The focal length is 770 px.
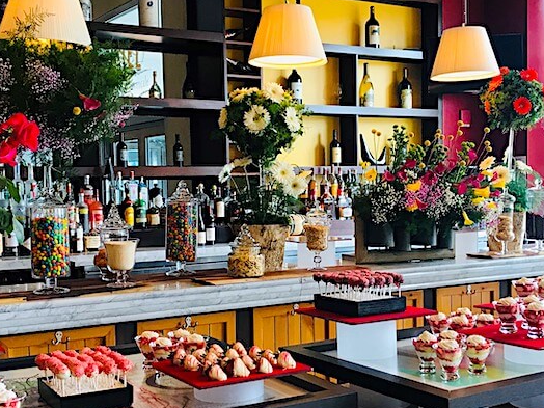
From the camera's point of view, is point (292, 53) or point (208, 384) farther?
point (292, 53)

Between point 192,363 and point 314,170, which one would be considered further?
point 314,170

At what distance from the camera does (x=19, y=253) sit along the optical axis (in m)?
4.71

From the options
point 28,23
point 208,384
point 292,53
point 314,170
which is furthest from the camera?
point 314,170

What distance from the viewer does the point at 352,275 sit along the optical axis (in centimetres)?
255

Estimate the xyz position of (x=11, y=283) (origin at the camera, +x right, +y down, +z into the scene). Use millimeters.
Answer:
(-1132, 348, 3271)

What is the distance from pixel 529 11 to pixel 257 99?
4498mm

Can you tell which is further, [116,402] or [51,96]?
[51,96]

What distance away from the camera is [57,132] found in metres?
4.21

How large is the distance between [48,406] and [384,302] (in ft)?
3.60

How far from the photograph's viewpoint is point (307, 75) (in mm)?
7060

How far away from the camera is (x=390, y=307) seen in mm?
2446

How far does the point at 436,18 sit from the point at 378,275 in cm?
544

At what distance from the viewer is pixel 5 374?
217 centimetres

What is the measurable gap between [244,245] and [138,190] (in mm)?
2575

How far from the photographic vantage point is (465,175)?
13.4 ft

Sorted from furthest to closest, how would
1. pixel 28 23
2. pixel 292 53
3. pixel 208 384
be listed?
pixel 292 53
pixel 28 23
pixel 208 384

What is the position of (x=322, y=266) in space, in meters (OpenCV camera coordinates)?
(0.26, 0.32, 3.99)

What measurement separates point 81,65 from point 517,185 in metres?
2.54

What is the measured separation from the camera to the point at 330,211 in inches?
264

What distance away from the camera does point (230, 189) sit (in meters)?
6.45

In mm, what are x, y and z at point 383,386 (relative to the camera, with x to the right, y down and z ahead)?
(318, 523, 2208)

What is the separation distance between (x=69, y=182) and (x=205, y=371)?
12.0 ft
